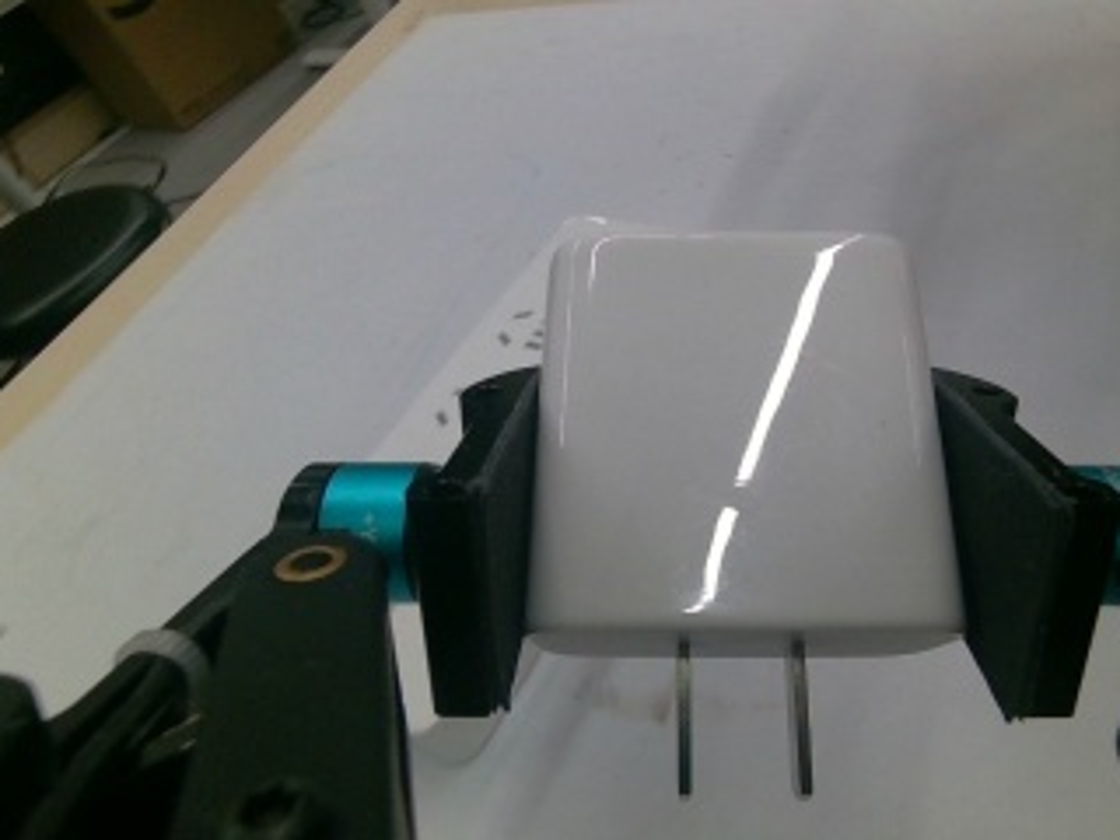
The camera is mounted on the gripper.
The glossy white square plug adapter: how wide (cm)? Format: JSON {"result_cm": 5}
